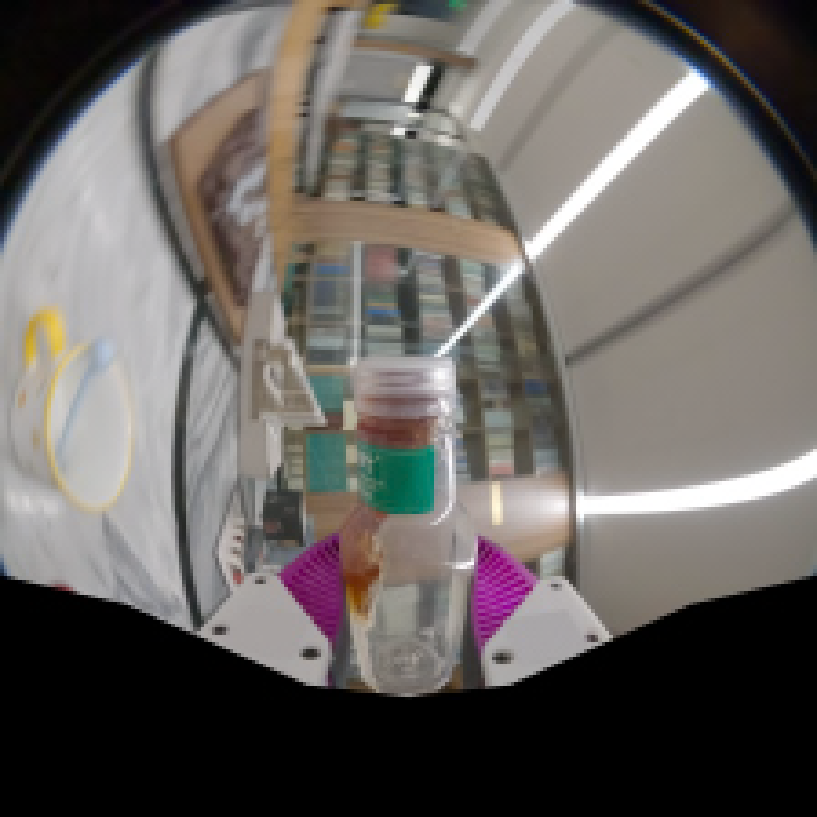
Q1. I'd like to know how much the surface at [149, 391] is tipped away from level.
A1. 0 degrees

